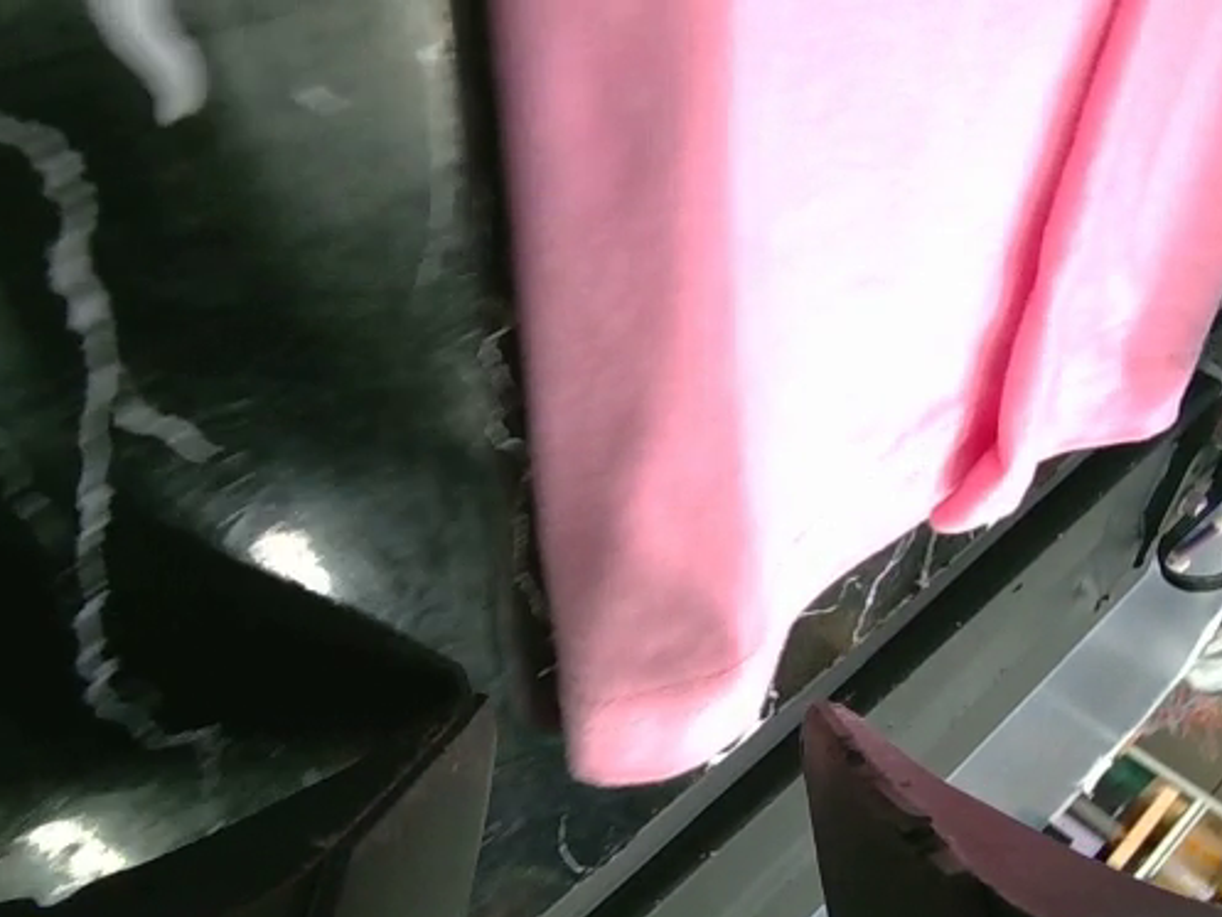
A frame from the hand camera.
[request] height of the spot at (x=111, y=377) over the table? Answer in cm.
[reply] 0.0cm
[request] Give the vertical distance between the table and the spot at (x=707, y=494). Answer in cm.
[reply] 1.7cm
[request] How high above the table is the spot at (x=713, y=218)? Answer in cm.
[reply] 1.6cm
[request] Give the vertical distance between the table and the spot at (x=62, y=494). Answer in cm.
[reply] 0.0cm
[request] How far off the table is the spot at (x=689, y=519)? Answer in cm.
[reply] 1.6cm
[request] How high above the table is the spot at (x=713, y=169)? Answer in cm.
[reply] 1.6cm
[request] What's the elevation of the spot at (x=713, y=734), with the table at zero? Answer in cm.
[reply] 2.1cm
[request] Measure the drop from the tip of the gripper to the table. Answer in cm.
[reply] 1.9cm
